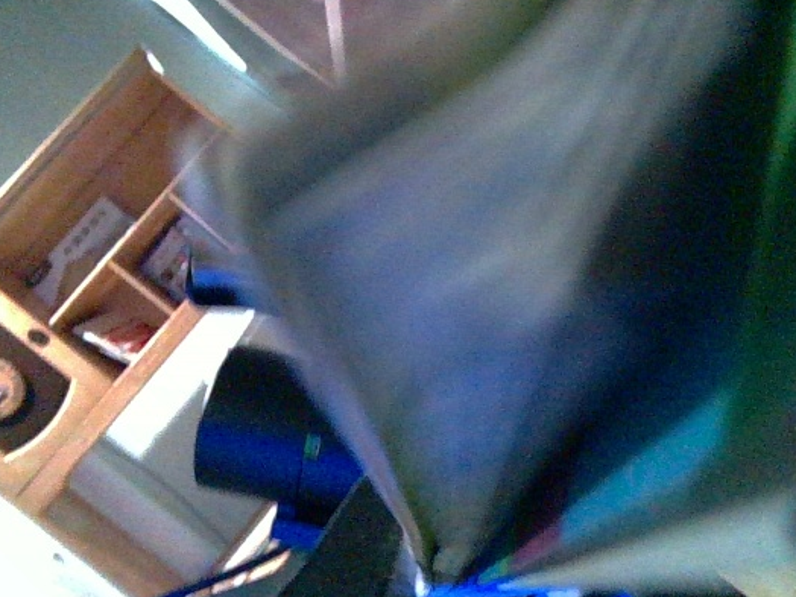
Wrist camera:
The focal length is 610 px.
For the next grasp on the dark blue cylinder at (263, 438), shift left or shift right? Tell me briefly.
left
What's the forward offset of the dark blue cylinder at (263, 438) from the fingertips along the tool axis? Roughly is fine. Tell me briefly.
3 in in the pointing direction.
